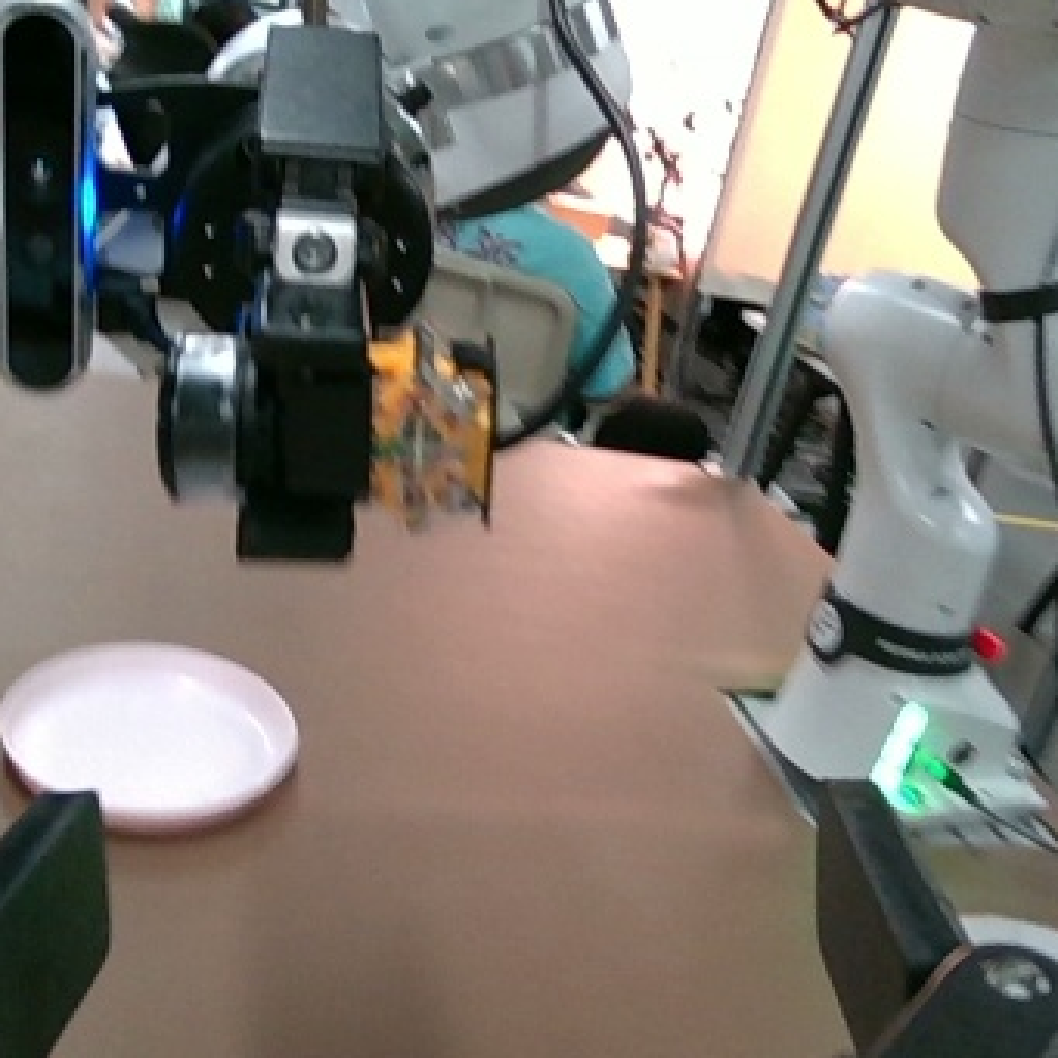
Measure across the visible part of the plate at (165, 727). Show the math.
Physical span ≈ 18.8 cm
Edges: (1, 736), (296, 736)
Span in pixels = 296 − 1 = 295 px
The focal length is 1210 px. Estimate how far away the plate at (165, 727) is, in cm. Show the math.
Depth = focal length × physical span ÷ span in pixels = 1210 × 18.8 ÷ 295 = 77.1 cm
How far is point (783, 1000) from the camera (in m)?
0.724
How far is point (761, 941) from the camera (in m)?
0.772
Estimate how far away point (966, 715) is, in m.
0.921
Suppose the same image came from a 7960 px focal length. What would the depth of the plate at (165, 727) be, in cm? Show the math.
Depth = focal length × physical span ÷ span in pixels = 7960 × 18.8 ÷ 295 = 507.3 cm
